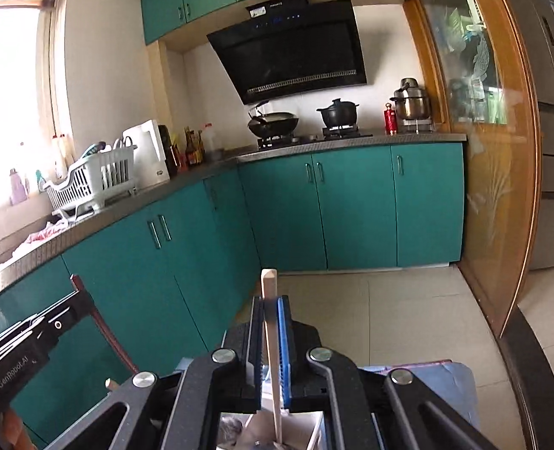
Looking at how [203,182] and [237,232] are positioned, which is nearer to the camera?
[203,182]

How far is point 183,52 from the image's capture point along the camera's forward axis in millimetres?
1701

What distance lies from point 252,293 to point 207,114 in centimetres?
137.4

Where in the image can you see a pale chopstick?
(272, 345)

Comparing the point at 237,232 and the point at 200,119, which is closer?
the point at 237,232

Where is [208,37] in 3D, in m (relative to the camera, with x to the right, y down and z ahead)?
(-0.410, -1.170, 1.275)

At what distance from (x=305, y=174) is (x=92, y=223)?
1051 mm

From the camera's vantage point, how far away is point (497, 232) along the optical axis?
2.757ft

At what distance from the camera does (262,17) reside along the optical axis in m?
1.184

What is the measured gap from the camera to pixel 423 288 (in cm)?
122.3

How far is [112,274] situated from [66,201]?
1.280ft

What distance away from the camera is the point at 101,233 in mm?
602

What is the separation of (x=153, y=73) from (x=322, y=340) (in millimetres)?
1898

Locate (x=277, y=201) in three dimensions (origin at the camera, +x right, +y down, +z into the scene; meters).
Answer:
(0.005, -0.133, 1.460)

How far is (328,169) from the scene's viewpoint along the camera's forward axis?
52.05 inches

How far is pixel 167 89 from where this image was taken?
1.493 m

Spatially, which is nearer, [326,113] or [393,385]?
[393,385]

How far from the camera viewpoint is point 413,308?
1.111 meters
